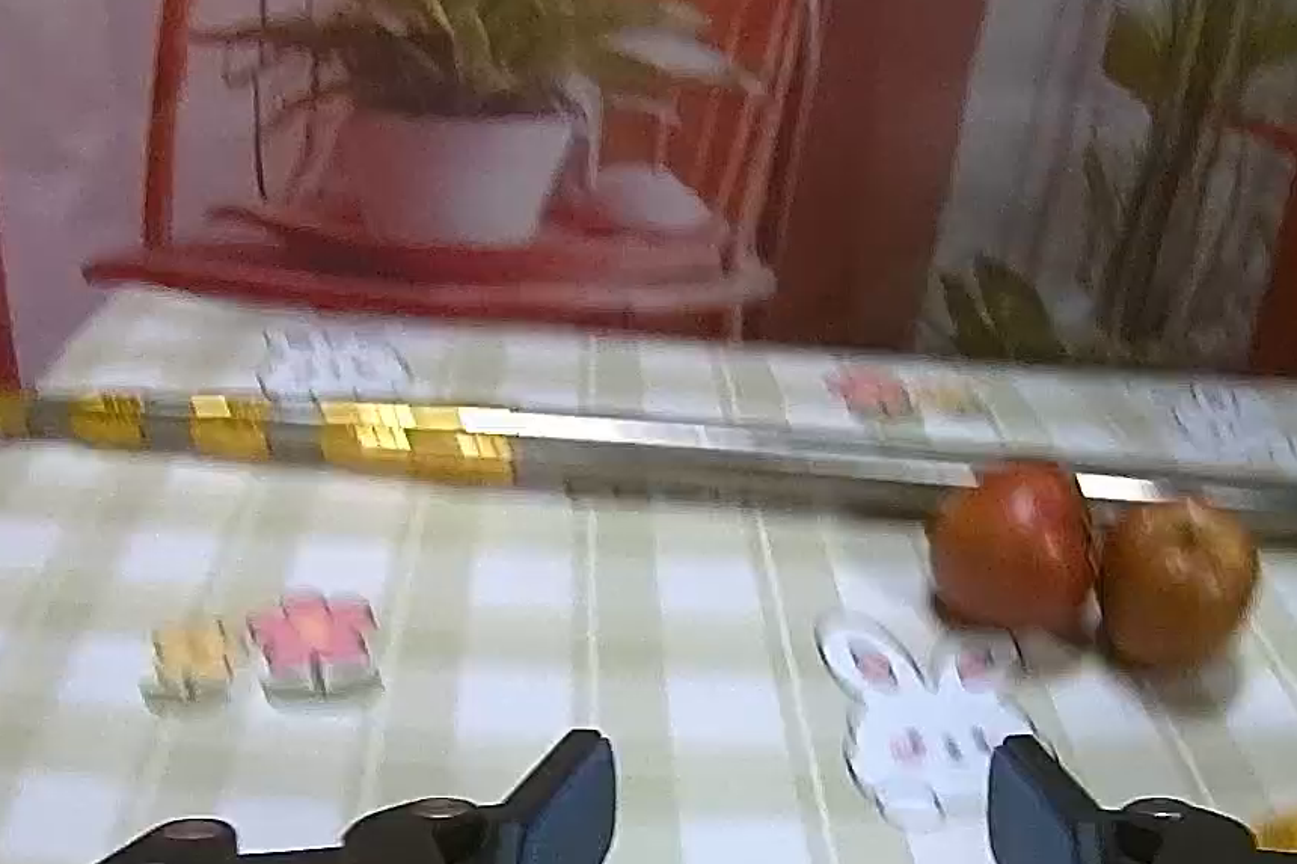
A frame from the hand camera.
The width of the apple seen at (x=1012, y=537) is 56 mm.
